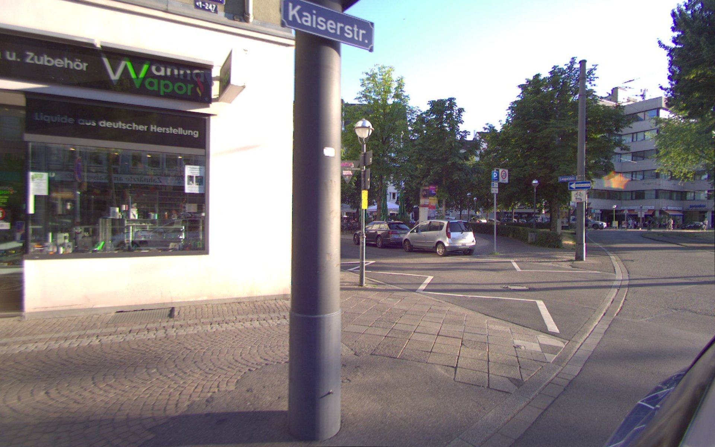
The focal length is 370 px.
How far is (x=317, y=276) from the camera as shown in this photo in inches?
372

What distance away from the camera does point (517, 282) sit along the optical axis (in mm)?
9465

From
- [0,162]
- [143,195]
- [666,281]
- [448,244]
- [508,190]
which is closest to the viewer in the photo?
[0,162]

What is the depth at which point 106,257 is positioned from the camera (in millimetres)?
5456

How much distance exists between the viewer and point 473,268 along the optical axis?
12.2 meters

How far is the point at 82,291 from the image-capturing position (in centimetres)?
532

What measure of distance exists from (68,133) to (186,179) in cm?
162

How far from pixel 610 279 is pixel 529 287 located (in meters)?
2.83

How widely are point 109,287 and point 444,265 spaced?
9.97 m

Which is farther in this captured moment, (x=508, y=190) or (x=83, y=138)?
(x=508, y=190)

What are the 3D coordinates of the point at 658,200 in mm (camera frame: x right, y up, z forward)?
(60445, 3517, 72981)

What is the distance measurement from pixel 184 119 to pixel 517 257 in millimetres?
13510

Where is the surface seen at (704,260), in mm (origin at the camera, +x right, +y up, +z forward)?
(13065, -1480, 13743)

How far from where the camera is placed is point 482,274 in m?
10.9

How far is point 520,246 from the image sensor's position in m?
18.7

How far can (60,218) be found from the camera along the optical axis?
9700mm

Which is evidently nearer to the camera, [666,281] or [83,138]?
[83,138]

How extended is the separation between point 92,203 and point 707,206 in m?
101

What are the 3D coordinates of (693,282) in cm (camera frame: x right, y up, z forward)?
(833, -148, 904)

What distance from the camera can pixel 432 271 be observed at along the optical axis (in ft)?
36.3

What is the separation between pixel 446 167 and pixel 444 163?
45 cm

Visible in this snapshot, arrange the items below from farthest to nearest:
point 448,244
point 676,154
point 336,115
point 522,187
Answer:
point 676,154 → point 522,187 → point 448,244 → point 336,115

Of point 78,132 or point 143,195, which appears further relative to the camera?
point 143,195
